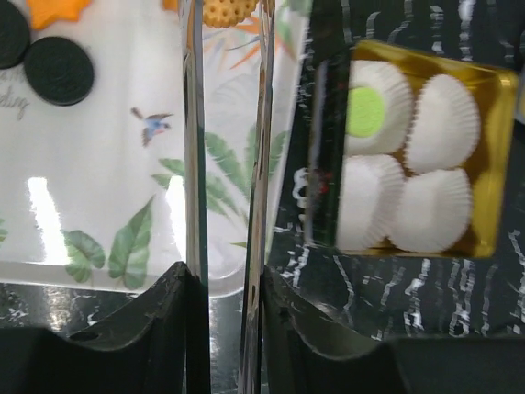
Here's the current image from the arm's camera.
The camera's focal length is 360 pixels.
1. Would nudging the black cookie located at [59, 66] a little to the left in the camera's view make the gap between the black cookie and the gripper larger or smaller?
larger
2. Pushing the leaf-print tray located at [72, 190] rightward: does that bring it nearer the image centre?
yes
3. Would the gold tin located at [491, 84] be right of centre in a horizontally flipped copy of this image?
no
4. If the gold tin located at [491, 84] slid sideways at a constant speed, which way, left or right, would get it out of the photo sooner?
right
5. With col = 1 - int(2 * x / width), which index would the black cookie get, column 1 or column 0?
column 1
